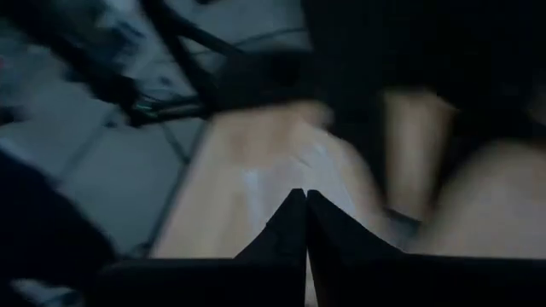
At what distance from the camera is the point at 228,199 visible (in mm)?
473

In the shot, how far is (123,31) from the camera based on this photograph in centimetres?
190.5

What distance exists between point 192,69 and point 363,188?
1.375ft

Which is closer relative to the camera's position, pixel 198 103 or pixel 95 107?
pixel 198 103

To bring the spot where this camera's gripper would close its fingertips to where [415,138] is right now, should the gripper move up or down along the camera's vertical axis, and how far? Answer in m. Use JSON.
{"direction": "up", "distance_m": 0.044}

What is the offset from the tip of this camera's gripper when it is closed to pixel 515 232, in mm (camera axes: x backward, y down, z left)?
(-196, 68, -256)

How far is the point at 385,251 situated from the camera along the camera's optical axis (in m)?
0.061

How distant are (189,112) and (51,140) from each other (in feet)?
8.174

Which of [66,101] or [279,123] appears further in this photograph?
[66,101]

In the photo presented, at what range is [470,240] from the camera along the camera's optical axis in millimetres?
315

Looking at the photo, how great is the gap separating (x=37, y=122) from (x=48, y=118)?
10.8 centimetres

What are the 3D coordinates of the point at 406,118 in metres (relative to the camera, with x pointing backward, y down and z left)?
(-0.462, -0.062, -0.219)

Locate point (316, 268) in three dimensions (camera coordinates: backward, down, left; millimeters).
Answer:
(-83, 34, -12)

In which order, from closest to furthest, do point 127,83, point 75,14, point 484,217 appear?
1. point 484,217
2. point 127,83
3. point 75,14

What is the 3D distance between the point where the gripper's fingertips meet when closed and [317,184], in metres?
0.328

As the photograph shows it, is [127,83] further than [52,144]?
No

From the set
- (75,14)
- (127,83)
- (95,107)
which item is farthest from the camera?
(95,107)

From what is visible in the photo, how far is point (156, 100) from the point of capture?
76.2 cm

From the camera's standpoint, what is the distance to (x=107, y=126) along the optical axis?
224.8cm

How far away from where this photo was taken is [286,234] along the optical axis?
0.068 meters

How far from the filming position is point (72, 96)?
295.9 cm

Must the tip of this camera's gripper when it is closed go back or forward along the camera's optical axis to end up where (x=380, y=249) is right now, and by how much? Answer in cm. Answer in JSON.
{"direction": "back", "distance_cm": 4.8}

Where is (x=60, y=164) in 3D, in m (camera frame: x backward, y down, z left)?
(-2.109, 0.070, 1.659)

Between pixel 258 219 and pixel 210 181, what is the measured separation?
140 millimetres

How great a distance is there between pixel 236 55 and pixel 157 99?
1.107 ft

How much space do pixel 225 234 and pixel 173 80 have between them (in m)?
2.381

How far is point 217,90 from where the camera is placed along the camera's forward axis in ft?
2.096
